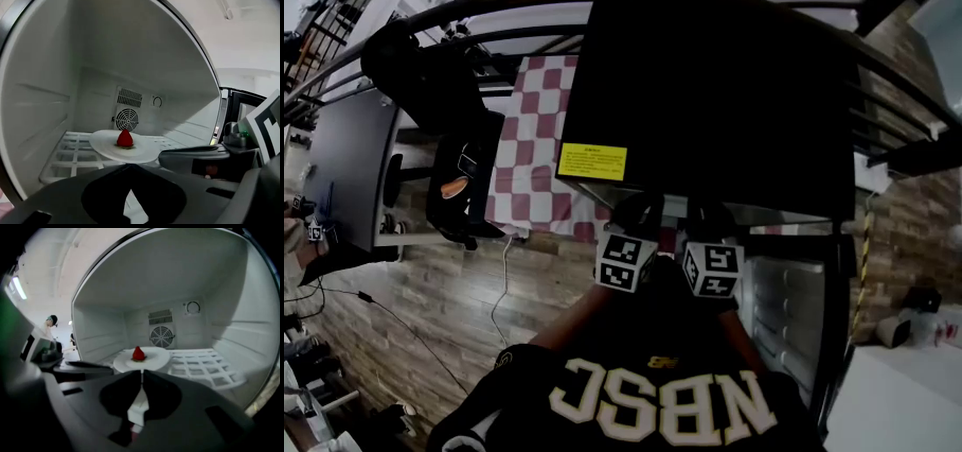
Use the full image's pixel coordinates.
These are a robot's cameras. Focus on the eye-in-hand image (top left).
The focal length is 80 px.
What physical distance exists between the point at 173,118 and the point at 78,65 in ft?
1.132

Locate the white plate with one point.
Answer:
(143,149)

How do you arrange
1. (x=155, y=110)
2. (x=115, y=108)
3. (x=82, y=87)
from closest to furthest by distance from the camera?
1. (x=82, y=87)
2. (x=115, y=108)
3. (x=155, y=110)

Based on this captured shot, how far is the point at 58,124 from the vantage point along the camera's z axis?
10.1 cm

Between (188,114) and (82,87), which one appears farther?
(188,114)

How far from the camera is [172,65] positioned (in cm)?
15.2

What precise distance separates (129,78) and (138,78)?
2.5 cm

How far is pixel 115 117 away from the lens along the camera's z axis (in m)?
0.247

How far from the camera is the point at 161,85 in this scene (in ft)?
0.850

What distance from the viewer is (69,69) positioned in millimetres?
112

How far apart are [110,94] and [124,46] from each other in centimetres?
14.3

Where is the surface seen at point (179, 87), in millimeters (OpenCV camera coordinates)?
(115, -74, 242)

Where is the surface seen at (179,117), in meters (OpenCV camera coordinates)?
(0.150, 0.019, 0.310)

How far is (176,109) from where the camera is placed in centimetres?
32.7

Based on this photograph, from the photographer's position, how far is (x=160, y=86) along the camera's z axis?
26.5 cm

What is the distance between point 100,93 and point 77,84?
65 millimetres

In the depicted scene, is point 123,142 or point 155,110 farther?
point 155,110

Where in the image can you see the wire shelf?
(71, 158)

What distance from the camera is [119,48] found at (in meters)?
0.126
